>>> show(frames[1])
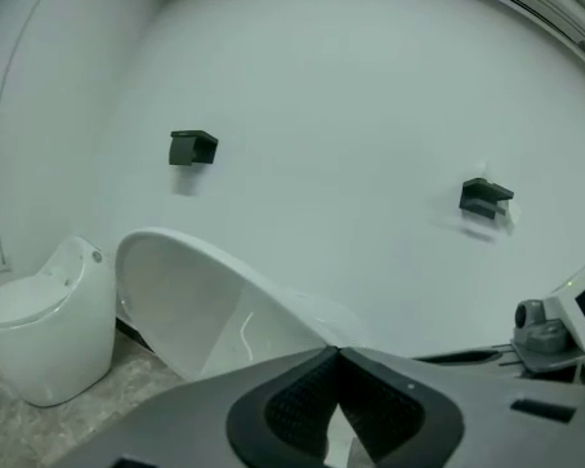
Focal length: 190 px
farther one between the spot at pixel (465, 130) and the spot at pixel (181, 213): spot at pixel (181, 213)
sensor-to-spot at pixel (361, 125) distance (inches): 24.9
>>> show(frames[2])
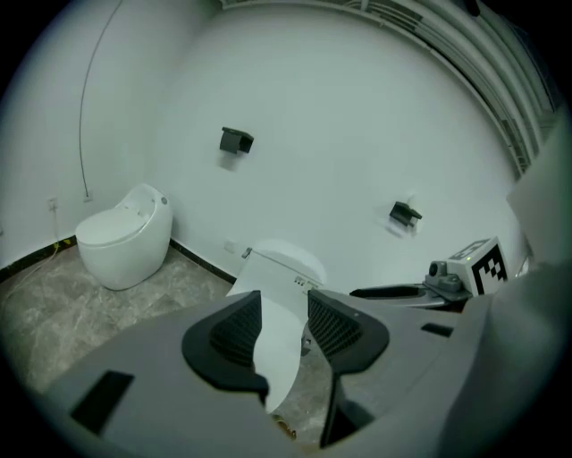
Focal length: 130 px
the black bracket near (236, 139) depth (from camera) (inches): 26.7
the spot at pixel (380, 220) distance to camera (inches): 29.8
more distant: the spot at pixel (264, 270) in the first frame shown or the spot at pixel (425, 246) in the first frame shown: spot at pixel (264, 270) in the first frame shown
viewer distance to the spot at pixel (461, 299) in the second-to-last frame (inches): 20.8
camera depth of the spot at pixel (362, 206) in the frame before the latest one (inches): 25.0
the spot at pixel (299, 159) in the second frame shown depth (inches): 29.4
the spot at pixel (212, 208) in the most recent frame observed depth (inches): 36.5
